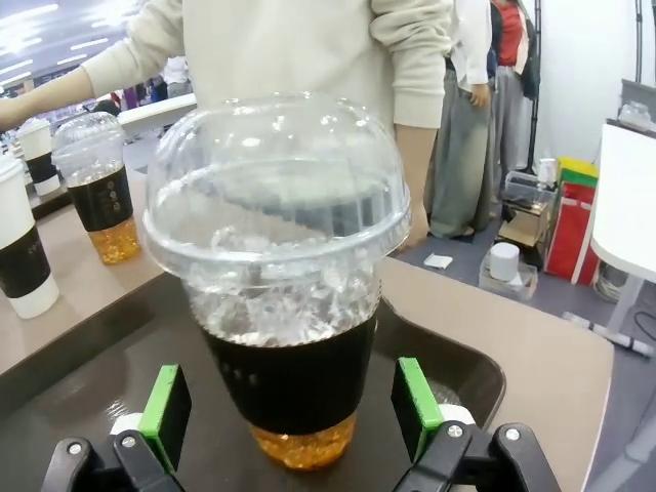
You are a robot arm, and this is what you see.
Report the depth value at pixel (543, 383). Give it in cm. roughly 21.6 cm
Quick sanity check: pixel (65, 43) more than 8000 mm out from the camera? no
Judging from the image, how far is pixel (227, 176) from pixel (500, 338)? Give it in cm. roughly 24.2 cm
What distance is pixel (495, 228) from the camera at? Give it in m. roughly 2.161 m
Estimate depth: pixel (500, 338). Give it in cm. roughly 25.8 cm
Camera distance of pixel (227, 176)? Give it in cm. roughly 9.7 cm
